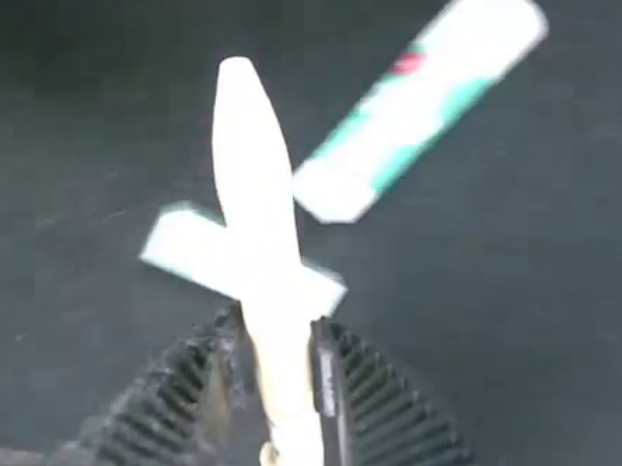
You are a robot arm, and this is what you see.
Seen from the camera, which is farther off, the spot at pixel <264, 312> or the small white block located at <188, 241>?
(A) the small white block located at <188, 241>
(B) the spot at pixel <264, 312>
A
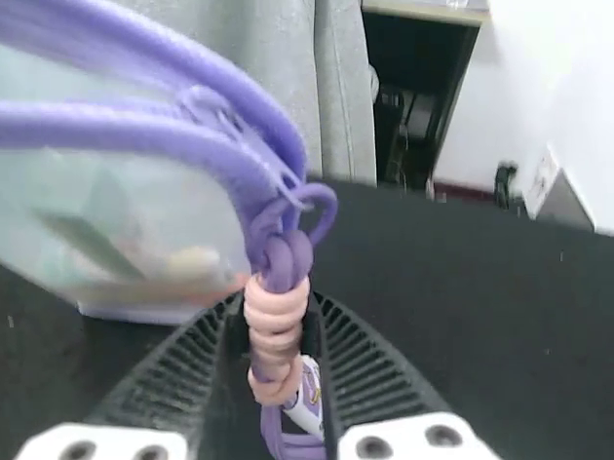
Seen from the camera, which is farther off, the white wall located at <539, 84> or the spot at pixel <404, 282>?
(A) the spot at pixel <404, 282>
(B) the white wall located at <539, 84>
B
